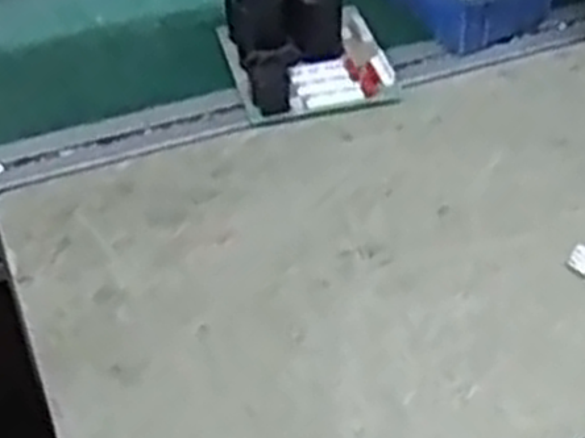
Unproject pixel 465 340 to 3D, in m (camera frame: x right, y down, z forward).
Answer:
(0.095, 0.067, 0.578)

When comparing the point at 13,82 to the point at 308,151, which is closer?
the point at 308,151

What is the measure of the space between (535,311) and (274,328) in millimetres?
147

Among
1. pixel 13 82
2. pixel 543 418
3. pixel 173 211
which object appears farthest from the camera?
pixel 13 82

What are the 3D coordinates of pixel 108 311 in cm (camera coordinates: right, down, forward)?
(-10.3, 5.2, 60.4)

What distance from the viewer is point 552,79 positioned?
748 mm

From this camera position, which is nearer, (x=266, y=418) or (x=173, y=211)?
(x=266, y=418)

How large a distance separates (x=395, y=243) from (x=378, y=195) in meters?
0.044

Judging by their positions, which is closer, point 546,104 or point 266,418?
point 266,418

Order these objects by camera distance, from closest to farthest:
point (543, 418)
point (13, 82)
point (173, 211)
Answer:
point (543, 418) → point (173, 211) → point (13, 82)

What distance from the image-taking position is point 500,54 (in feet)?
2.554

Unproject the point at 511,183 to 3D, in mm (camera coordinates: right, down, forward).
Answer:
(141, -23, 675)

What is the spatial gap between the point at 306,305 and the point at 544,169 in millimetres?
193

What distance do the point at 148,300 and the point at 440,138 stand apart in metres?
0.230

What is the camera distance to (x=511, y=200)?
663 millimetres

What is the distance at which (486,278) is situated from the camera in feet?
2.022

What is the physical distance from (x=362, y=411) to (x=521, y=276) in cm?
13.4

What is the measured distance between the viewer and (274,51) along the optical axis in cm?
73.8

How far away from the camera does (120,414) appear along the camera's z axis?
553 millimetres

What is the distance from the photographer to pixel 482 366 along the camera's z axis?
56.3 centimetres

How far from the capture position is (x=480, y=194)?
67.0 cm

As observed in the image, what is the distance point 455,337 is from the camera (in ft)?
1.906

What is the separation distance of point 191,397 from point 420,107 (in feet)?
0.916
